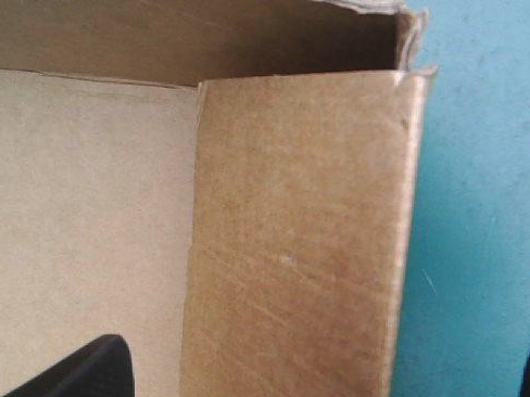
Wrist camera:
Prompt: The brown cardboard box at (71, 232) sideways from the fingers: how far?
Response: left 0.117 metres

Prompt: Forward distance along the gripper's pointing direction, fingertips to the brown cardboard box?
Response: ~0.129 metres

